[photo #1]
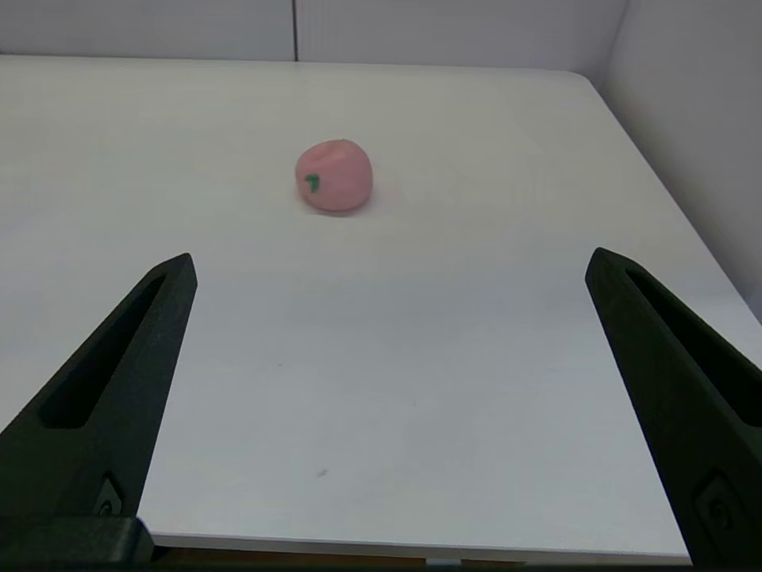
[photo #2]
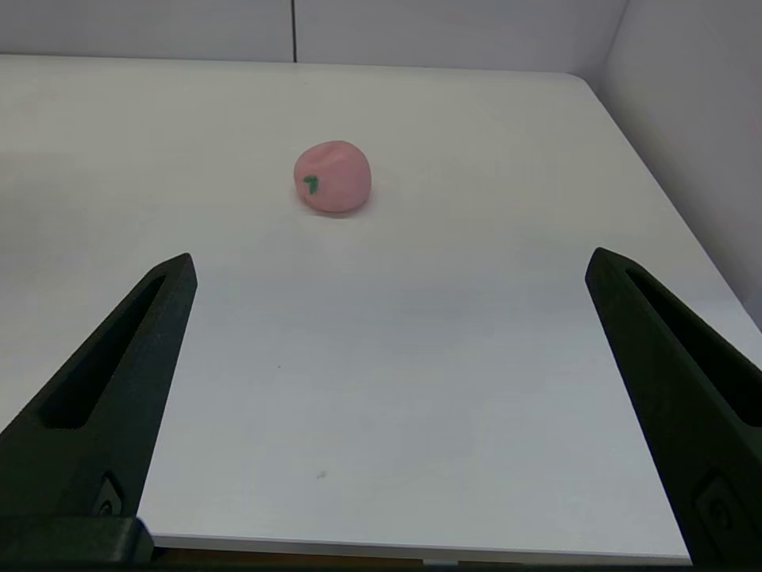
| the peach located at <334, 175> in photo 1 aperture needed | 6 cm |
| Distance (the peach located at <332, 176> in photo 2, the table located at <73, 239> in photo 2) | 21 cm |
